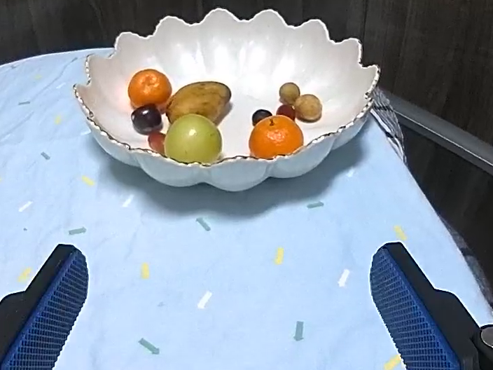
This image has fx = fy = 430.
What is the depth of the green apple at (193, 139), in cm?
35.5
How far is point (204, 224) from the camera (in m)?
0.331
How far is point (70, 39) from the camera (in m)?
0.699
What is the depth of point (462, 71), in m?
0.456
